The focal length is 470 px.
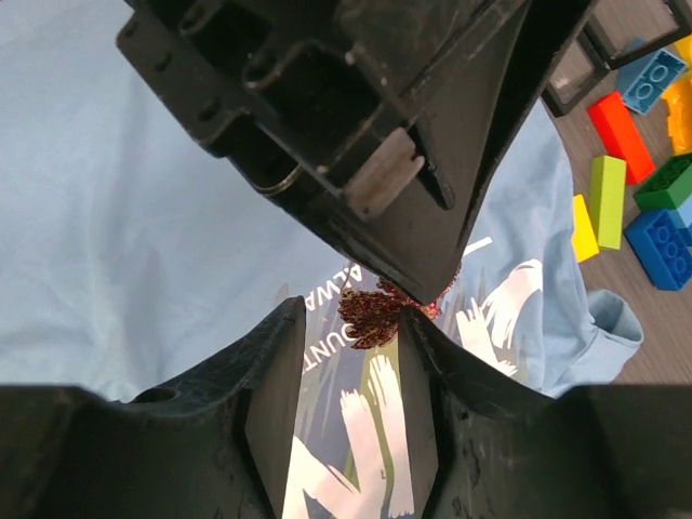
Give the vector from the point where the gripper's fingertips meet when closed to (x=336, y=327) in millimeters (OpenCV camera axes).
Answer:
(-7, 27, 157)

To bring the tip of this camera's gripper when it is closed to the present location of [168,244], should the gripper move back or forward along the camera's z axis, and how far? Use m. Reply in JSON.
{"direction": "forward", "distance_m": 0.124}

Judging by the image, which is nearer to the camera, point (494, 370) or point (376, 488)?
point (494, 370)

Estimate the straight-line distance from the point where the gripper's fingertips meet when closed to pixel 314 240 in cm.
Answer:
15.8

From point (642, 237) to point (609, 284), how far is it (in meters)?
0.05

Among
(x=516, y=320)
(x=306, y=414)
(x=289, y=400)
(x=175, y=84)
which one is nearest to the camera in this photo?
(x=175, y=84)

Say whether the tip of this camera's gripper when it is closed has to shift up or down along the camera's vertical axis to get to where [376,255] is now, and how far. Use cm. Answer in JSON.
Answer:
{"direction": "up", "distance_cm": 1.8}

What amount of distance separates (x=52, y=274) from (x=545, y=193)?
0.33 m

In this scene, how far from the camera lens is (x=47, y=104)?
25.6 cm

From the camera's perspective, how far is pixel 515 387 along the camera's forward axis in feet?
0.27

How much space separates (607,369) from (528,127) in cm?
18.9

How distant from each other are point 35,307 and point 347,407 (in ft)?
0.62

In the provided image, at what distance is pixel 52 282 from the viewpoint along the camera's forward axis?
10.00 inches

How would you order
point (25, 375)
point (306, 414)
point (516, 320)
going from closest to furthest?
point (25, 375) < point (306, 414) < point (516, 320)

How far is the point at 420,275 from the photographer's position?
0.407ft

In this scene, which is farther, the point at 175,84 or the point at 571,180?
the point at 571,180

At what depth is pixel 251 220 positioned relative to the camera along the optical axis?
29.0cm

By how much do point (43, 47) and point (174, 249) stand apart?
0.13 meters

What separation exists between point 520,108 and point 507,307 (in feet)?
0.82

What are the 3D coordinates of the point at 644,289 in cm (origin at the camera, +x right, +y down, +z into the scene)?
(26.3, 2.6, 40.1)

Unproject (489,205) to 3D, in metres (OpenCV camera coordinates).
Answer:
(0.107, -0.040, 0.345)

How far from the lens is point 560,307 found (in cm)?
33.4

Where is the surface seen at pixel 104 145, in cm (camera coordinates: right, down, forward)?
(-13.6, -6.4, 26.5)

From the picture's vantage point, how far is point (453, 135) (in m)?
0.10

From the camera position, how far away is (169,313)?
0.894 ft

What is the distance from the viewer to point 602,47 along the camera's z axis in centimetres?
37.4

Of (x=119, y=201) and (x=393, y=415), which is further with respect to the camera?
(x=393, y=415)
